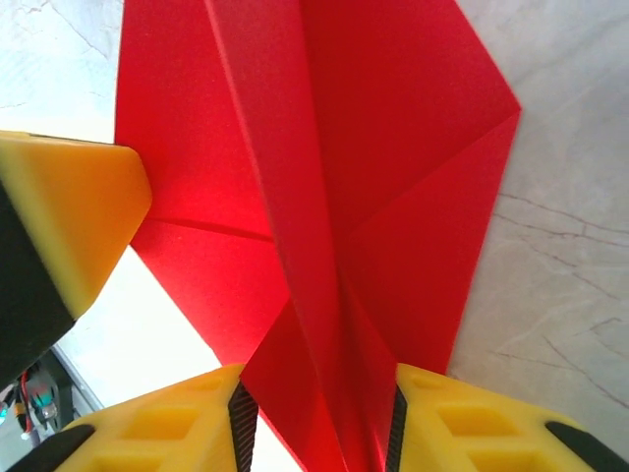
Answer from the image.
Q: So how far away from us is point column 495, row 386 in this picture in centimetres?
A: about 8 cm
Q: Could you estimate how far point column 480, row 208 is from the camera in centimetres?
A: about 8 cm
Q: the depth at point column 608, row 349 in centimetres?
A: about 7 cm
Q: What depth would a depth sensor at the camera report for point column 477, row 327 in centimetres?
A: about 8 cm
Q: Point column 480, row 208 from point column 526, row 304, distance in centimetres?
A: about 2 cm
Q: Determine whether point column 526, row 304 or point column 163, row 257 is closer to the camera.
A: point column 526, row 304
